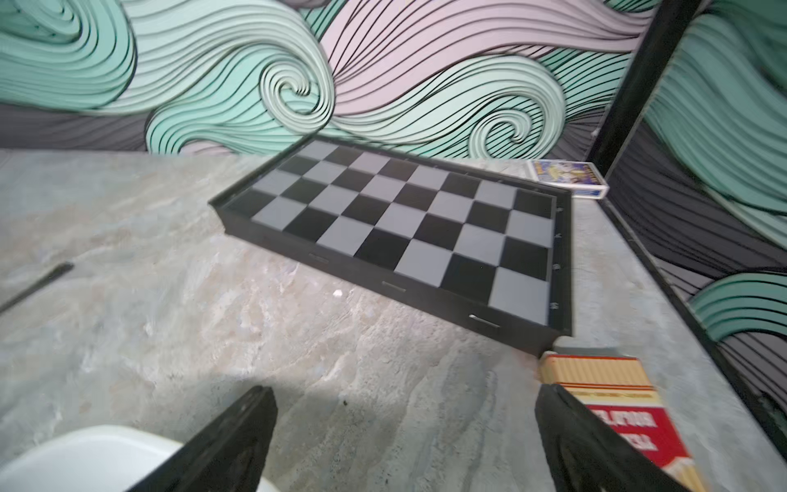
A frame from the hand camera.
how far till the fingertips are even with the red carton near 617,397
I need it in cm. 5.8
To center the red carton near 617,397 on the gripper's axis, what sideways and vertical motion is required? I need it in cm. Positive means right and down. [14.2, 7.7]
